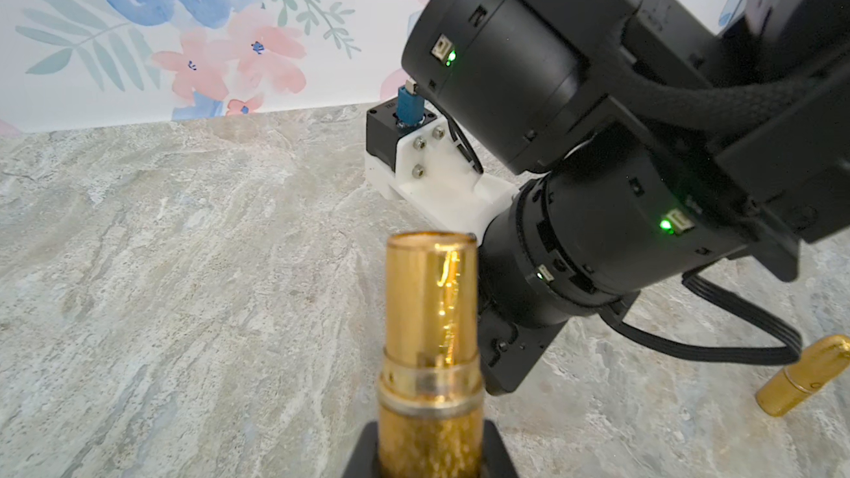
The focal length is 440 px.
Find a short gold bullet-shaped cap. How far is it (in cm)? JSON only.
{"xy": [826, 357], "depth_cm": 25.7}
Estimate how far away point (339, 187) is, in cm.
40.3
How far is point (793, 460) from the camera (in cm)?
27.1
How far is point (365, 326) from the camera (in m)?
0.302
